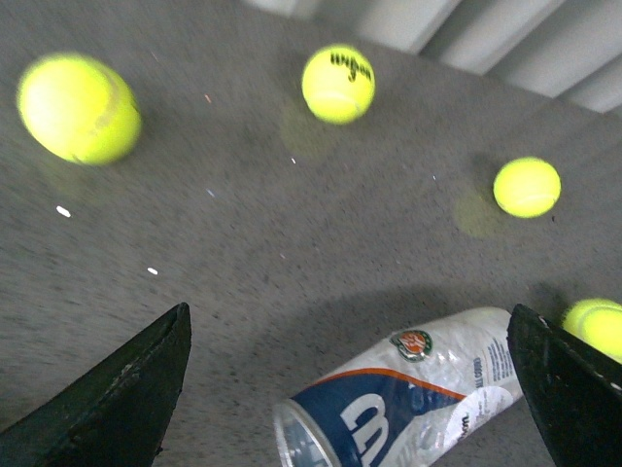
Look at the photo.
How much distance separates the camera from the point at (293, 141) in inches?
Its depth is about 14.8 inches.
What depth would a depth sensor at the camera report for the point at (23, 393) in inches?
I'd say 8.7 inches.
Can you tell how far the point at (557, 354) is from the camera in inches?
That's 3.3 inches.
At what distance from the camera does the point at (315, 210) appear in inches?
About 14.0 inches.
Pick the nearer of the point at (246, 89) and the point at (112, 87).
The closer one is the point at (112, 87).
Tell me the distance from the camera to the point at (70, 196). Report lengths in inches.
10.7 inches or so.
